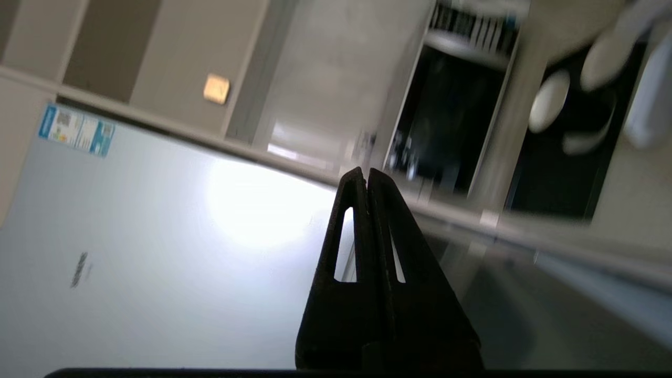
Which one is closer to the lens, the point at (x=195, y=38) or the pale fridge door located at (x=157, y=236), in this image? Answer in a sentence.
In this photo, of the point at (x=195, y=38) and the pale fridge door located at (x=157, y=236), the one closer to the camera is the pale fridge door located at (x=157, y=236).
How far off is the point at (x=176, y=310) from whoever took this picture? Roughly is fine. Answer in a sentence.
From where the picture was taken, the point at (x=176, y=310) is about 70 cm away.
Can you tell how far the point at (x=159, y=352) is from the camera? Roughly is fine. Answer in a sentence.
From the lens, the point at (x=159, y=352) is about 69 cm away.
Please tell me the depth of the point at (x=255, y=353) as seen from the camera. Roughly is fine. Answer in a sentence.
The depth of the point at (x=255, y=353) is 70 cm.
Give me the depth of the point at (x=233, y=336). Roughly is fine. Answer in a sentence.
The z-distance from the camera to the point at (x=233, y=336) is 70 cm.
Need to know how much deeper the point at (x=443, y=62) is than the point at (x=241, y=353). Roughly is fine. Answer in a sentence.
The difference in camera distance, the point at (x=443, y=62) minus the point at (x=241, y=353), is 29 cm.
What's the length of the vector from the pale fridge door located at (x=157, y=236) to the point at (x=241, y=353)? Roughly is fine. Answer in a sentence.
The distance of the pale fridge door located at (x=157, y=236) from the point at (x=241, y=353) is about 30 cm.
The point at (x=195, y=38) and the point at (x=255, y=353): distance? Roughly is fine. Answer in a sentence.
The straight-line distance between the point at (x=195, y=38) and the point at (x=255, y=353) is 124 cm.
